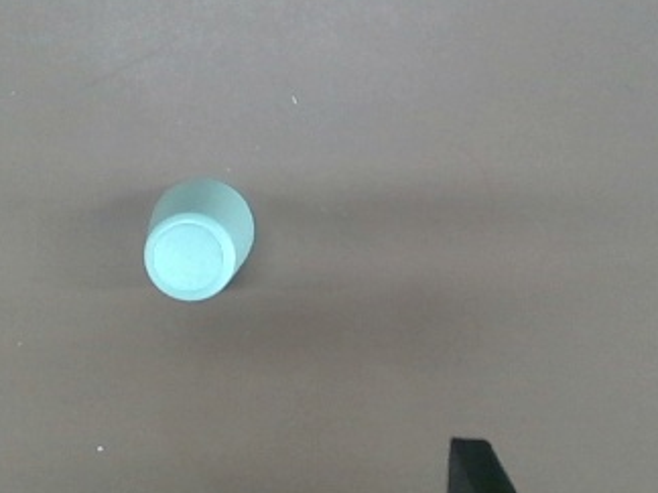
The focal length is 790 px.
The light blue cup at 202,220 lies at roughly 0.482 m from the camera.
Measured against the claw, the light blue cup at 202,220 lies left.
